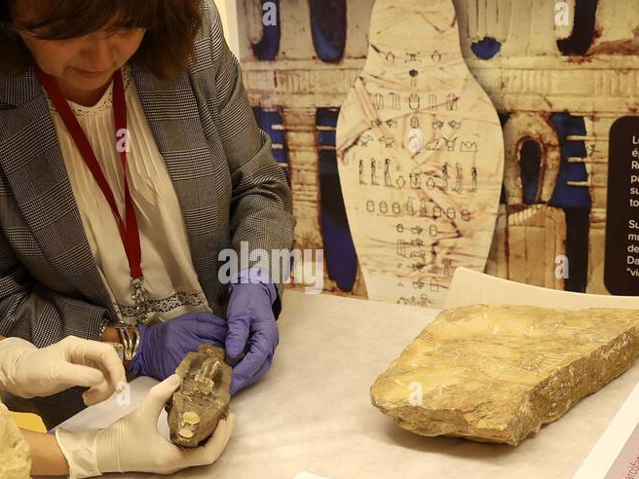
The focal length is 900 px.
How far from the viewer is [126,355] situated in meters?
1.74

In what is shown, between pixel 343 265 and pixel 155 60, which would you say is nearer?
pixel 155 60

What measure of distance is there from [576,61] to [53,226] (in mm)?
1575

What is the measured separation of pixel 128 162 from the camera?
72.9 inches

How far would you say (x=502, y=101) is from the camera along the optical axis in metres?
2.75

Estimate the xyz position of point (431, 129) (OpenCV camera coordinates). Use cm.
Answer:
(35, -34, 291)

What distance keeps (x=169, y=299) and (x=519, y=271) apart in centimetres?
133

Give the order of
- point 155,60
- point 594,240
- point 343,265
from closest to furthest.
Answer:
1. point 155,60
2. point 594,240
3. point 343,265

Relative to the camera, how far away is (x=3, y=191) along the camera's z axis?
5.71 feet

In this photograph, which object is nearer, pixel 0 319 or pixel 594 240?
pixel 0 319

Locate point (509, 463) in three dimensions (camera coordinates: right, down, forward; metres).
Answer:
(0.29, 0.34, 1.37)

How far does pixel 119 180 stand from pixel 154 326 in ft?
1.06

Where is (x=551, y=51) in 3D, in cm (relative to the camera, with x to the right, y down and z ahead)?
(65, -53, 263)

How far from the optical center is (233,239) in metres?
1.97

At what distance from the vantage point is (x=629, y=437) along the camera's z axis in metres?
1.42

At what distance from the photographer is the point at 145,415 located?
53.8 inches

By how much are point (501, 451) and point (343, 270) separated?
183 cm

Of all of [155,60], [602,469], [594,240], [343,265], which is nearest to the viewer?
[602,469]

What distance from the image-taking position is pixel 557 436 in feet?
4.72

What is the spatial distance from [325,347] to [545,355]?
0.47 metres

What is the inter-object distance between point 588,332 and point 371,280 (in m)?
1.59

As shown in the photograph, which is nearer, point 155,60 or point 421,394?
point 421,394

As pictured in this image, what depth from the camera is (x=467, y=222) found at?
2.91 meters
